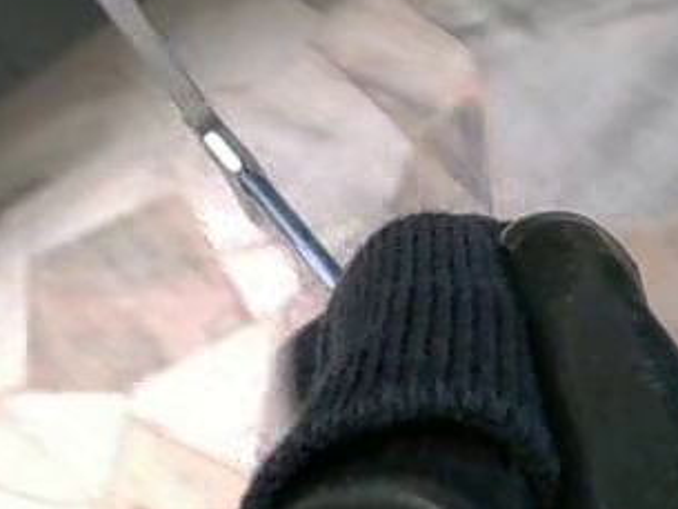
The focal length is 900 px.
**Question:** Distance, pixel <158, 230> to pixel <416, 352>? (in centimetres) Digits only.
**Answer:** 109.2

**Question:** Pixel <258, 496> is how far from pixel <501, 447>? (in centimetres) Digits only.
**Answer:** 1.8

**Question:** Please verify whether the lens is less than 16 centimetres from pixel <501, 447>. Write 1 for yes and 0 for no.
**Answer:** 1

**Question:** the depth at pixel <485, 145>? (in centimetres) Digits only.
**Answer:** 101.9

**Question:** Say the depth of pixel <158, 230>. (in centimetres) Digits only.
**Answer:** 113.2

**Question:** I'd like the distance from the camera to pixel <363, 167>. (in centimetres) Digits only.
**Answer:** 106.9

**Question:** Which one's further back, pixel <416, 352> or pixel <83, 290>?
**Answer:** pixel <83, 290>

